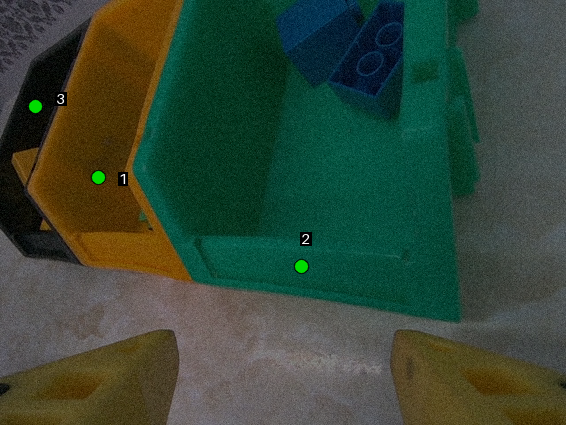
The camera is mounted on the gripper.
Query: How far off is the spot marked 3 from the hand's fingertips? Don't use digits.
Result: thirty-five centimetres
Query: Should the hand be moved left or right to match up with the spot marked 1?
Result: left
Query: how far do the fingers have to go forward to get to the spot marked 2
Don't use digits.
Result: four centimetres
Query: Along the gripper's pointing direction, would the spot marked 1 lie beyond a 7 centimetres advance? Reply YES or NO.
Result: YES
